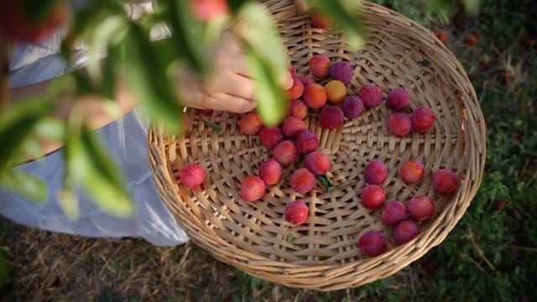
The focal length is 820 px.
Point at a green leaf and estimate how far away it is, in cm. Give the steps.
Pixel: (150, 79)
Edge pixels: (131, 28), (172, 128)
Size in pixels = sqrt((172 - 131)**2 + (128 - 28)**2) = 108 px
Physical size ~ 9.0 cm
Depth = focal length * physical size / size in pixels = 820 * 9.0 / 108 = 68.3 cm
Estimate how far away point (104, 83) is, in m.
0.69
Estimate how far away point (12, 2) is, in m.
0.67
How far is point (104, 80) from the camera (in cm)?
69.3
